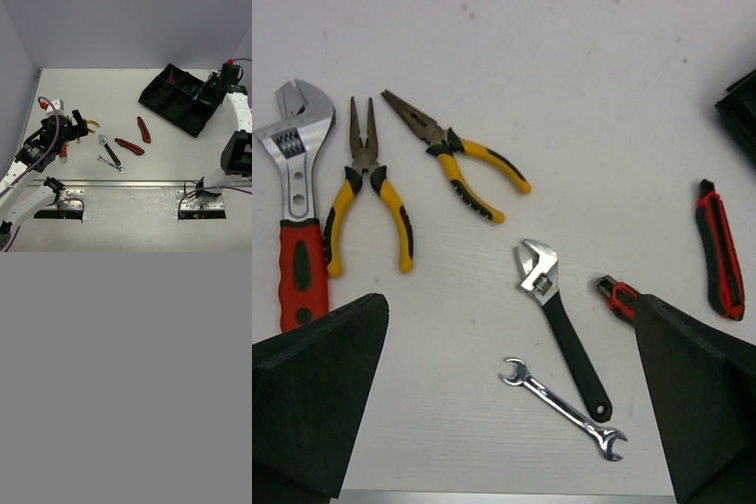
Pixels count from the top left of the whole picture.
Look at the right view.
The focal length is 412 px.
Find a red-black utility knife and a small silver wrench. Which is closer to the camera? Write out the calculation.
Red-black utility knife: pixel (719, 252), depth ≈ 44.5 cm
Small silver wrench: pixel (563, 407), depth ≈ 38.3 cm
Comparison: 38.3 < 44.5
Answer: small silver wrench
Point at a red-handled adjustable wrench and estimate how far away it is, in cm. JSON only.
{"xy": [297, 210], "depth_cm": 33.4}
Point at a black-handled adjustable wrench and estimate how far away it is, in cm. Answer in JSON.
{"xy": [560, 331], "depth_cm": 38.8}
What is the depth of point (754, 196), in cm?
49.2
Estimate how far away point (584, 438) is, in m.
0.388
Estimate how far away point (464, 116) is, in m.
0.399
